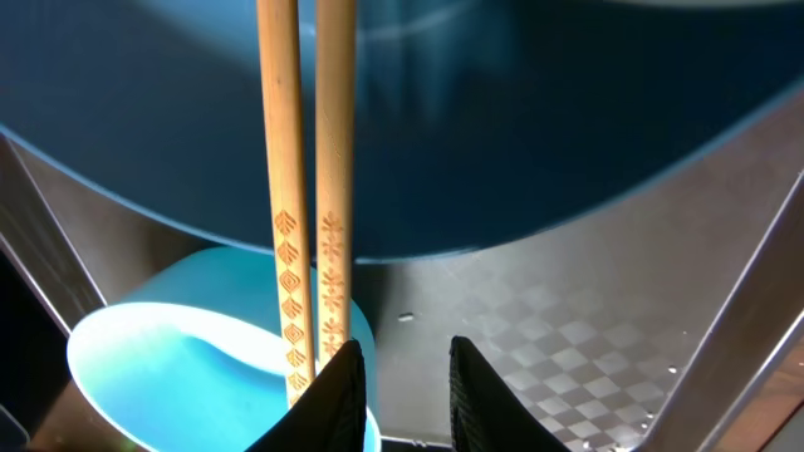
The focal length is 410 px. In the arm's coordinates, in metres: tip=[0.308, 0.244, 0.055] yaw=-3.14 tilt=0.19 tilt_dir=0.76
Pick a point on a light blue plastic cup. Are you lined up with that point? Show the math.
Light blue plastic cup: at (177, 362)
Going straight down, the gripper lands at: (422, 228)
Offset right in the picture ≈ -0.113 m
Offset up in the picture ≈ -0.078 m
Picture right, in the arm's axes = (cos(yaw), sin(yaw)) = (cos(-3.14), sin(-3.14)) = (-1.000, -0.002)
Picture up, in the arm's axes = (-sin(yaw), cos(yaw)) = (0.002, -1.000)
Move = offset right × picture right + offset up × picture up = -0.113 × (-1.000, -0.002) + (-0.078) × (0.002, -1.000) = (0.113, 0.078) m
New position = tip + move = (0.308, 0.244) + (0.113, 0.078) = (0.421, 0.322) m
Length of the move = √(0.113² + 0.078²) = 0.137 m
Lined up (within 0.02 m)? 0.137 ≥ 0.02, so no
